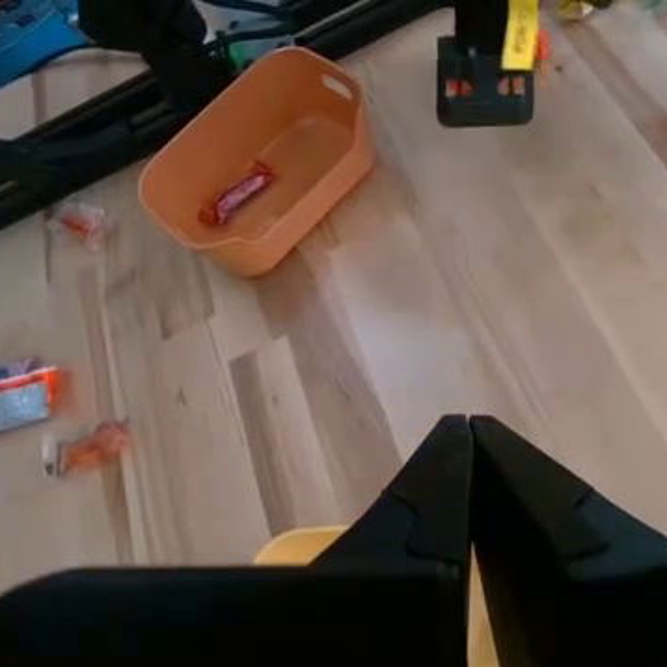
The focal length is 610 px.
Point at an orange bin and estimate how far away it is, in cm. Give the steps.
Pixel: (267, 159)
Edge pixels: (211, 105), (323, 217)
Span in the image = √((323 - 211)² + (217 - 105)²) = 158 px
Physical span ≈ 11.3 cm
Depth = focal length · physical span / span in the image = 610 · 11.3 / 158 = 43.6 cm
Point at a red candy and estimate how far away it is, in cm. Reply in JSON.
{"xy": [239, 192], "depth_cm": 44.8}
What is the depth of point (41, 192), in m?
0.50
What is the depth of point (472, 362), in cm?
35.9
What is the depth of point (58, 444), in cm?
40.8
